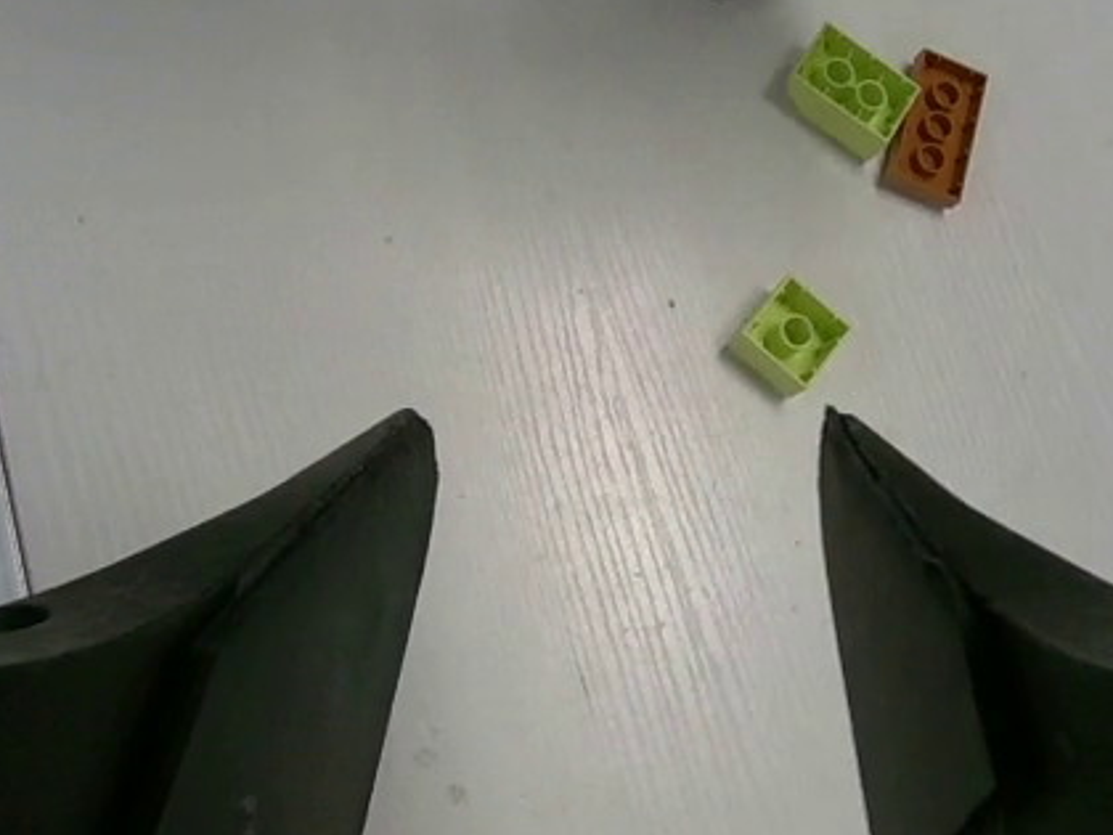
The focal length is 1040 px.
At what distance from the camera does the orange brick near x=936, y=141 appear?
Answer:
435 millimetres
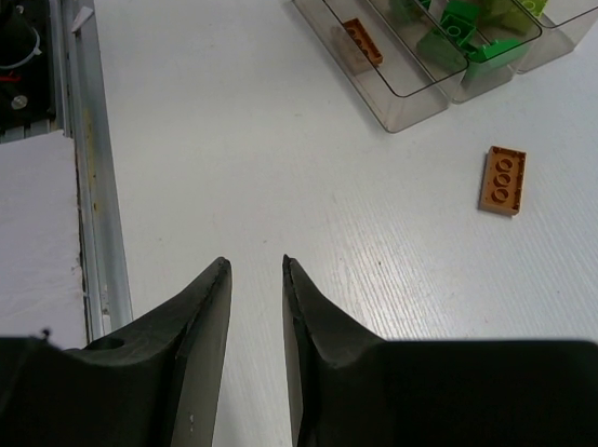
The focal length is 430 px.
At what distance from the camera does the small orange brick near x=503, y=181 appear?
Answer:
395 millimetres
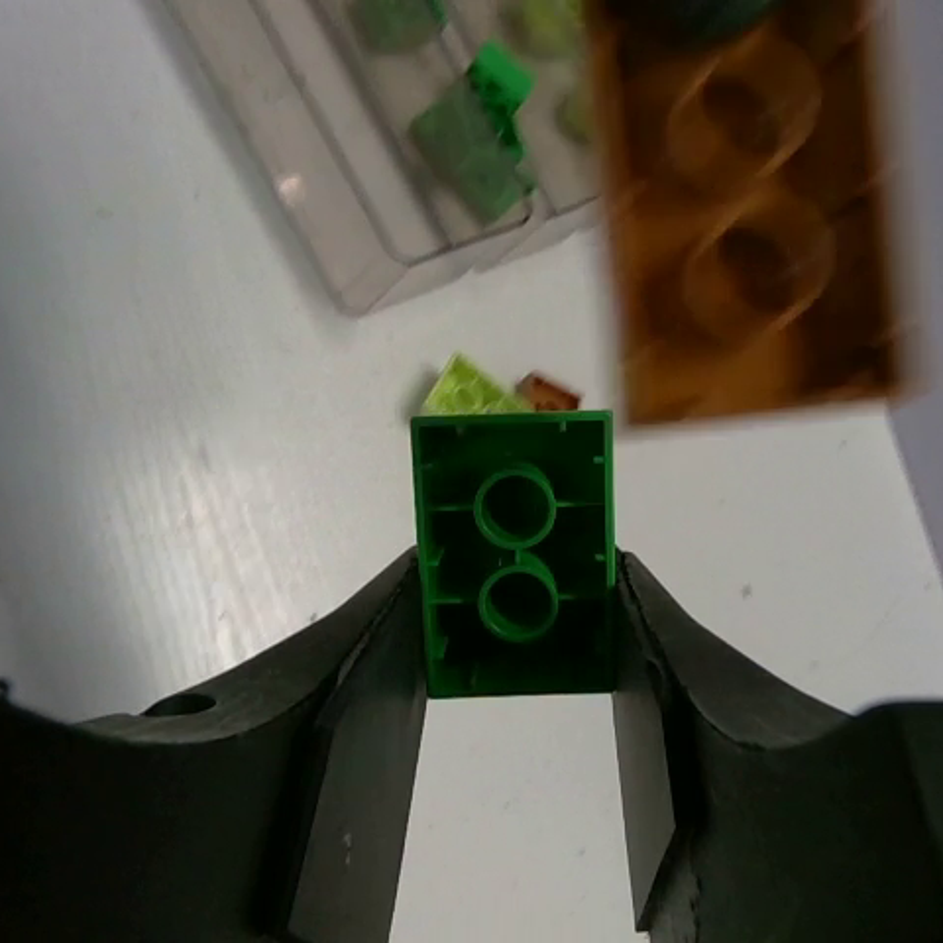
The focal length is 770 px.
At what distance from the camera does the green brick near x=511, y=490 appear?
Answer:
128 millimetres
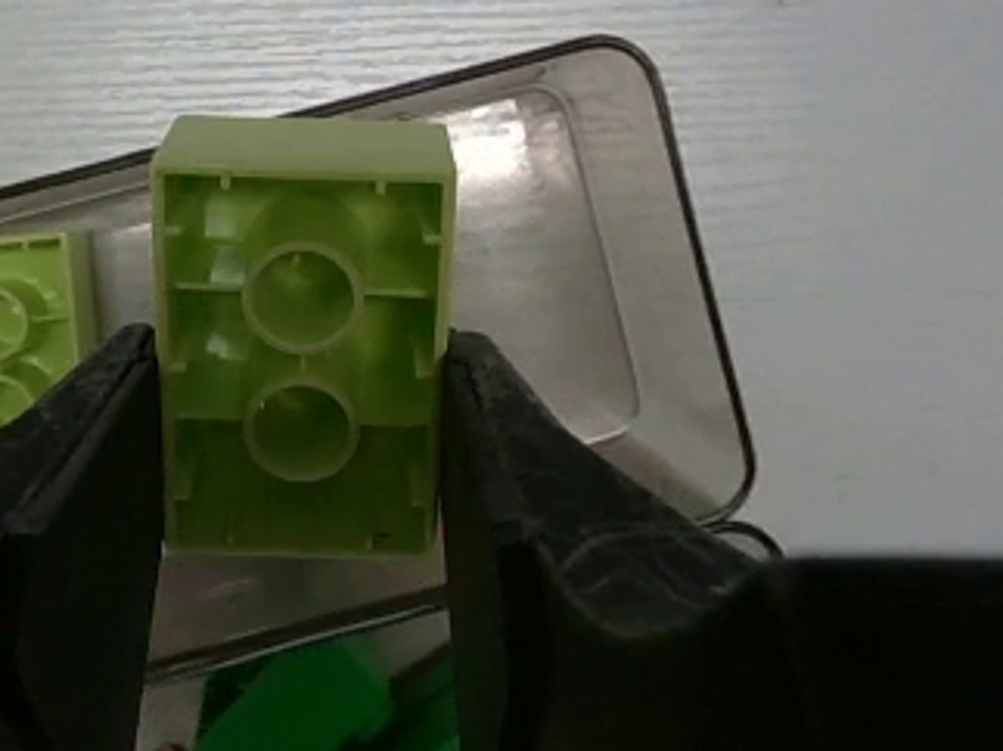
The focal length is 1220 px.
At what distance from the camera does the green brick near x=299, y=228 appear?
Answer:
137 millimetres
